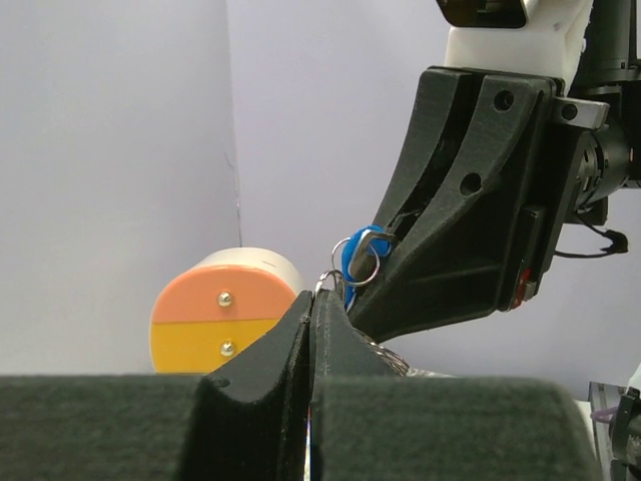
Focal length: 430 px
Check which of the spot at pixel column 53, row 435 and the spot at pixel column 285, row 37 is farther from the camera.
the spot at pixel column 285, row 37
How far is the spot at pixel column 384, row 83 from where the picture was taken? (in inches)
32.2 inches
From this vantage point, how far off is the spot at pixel column 549, row 166? (in inches)
6.8 inches
Please compare the spot at pixel column 237, row 291 and the spot at pixel column 376, row 85 and say which is nearer to the camera.
the spot at pixel column 237, row 291
